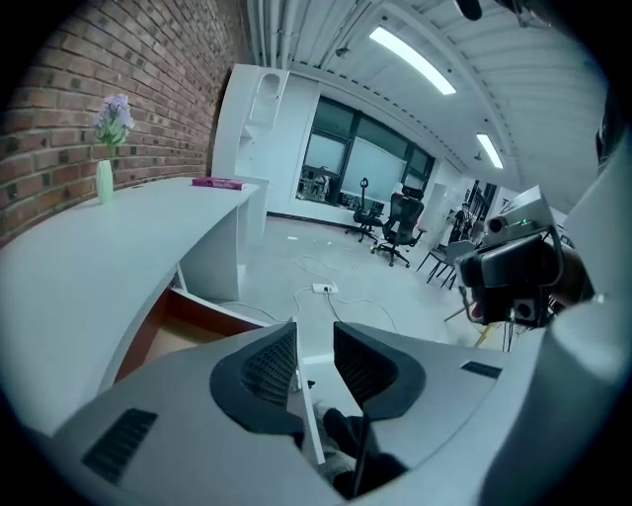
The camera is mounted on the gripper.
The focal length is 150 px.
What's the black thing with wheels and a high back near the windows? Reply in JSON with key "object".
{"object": "office chair"}
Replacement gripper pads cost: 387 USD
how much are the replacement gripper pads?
387 USD
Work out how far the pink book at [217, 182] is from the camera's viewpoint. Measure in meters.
0.622
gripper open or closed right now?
Open
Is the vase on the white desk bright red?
No, the vase is pale green.
